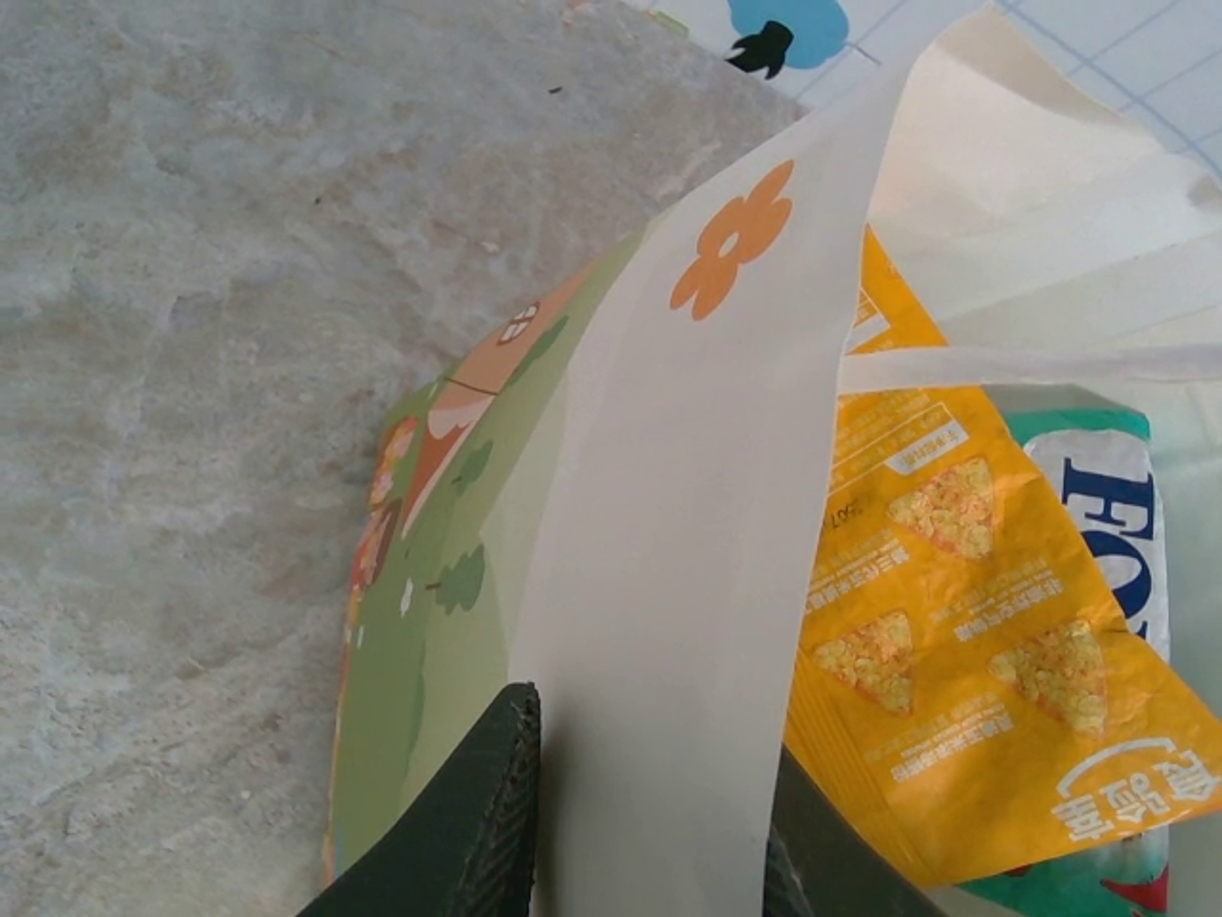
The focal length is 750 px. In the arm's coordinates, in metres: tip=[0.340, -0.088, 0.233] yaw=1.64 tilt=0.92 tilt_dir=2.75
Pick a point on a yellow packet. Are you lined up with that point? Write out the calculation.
Yellow packet: pixel (982, 715)
Where the gripper would land, going straight down: (319, 709)
Gap right in the image ~ 0.085 m
Gap up in the image ~ -0.001 m
Image right, in the arm's axes = (cos(yaw), sin(yaw)) = (cos(1.64), sin(1.64)) = (-0.069, 0.998)
Image up, in the arm's axes = (-sin(yaw), cos(yaw)) = (-0.998, -0.069)
Move = gap right * image right + gap up * image up = 0.085 * (-0.069, 0.998) + (-0.001) * (-0.998, -0.069) = (-0.005, 0.085) m
Target = tip + move = (0.340, -0.088) + (-0.005, 0.085) = (0.335, -0.003) m
Length of the move = sqrt((-0.005)**2 + 0.085**2) = 0.085 m
Lined up (within 0.02 m)? 0.085 >= 0.02, so no
